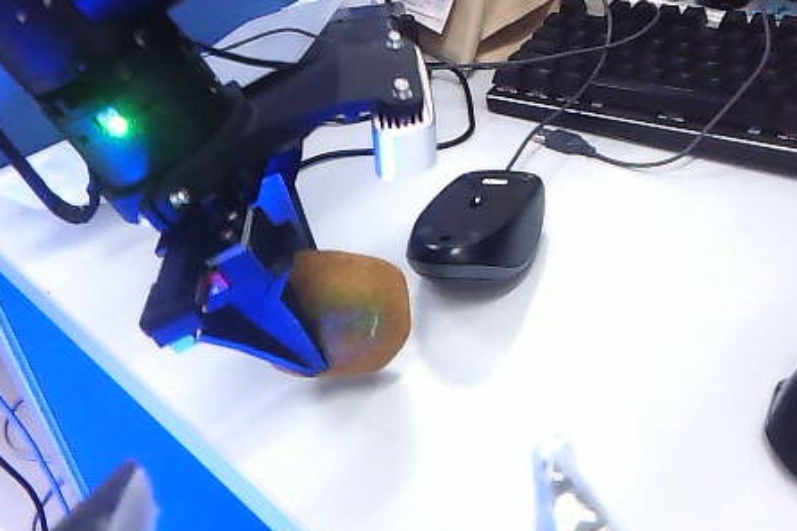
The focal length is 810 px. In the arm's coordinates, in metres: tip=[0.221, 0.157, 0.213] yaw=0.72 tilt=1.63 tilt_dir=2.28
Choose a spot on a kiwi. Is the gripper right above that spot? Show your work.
Kiwi: at (356, 313)
Spot straight below the gripper: below the picture
Error right in the picture ~ -0.033 m
Error up in the picture ~ 0.199 m
Picture right, in the arm's axes = (cos(yaw), sin(yaw)) = (cos(0.72), sin(0.72)) = (0.752, 0.659)
Picture up, in the arm's axes = (-sin(yaw), cos(yaw)) = (-0.659, 0.752)
Move = error right * picture right + error up * picture up = -0.033 * (0.752, 0.659) + 0.199 * (-0.659, 0.752) = (-0.156, 0.128) m
Target = tip + move = (0.221, 0.157) + (-0.156, 0.128) = (0.065, 0.285) m
Length of the move = sqrt((-0.156)**2 + 0.128**2) = 0.202 m
Lined up (within 0.02 m)? 0.202 >= 0.02, so no
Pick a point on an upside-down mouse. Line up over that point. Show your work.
Upside-down mouse: at (479, 224)
Spot straight below the gripper: below the picture
Error right in the picture ~ 0.022 m
Error up in the picture ~ 0.272 m
Picture right, in the arm's axes = (cos(yaw), sin(yaw)) = (cos(0.72), sin(0.72)) = (0.752, 0.659)
Picture up, in the arm's axes = (-sin(yaw), cos(yaw)) = (-0.659, 0.752)
Move = error right * picture right + error up * picture up = 0.022 * (0.752, 0.659) + 0.272 * (-0.659, 0.752) = (-0.163, 0.219) m
Target = tip + move = (0.221, 0.157) + (-0.163, 0.219) = (0.058, 0.376) m
Length of the move = sqrt((-0.163)**2 + 0.219**2) = 0.273 m
Already lined up (within 0.02 m)? 0.273 >= 0.02, so no
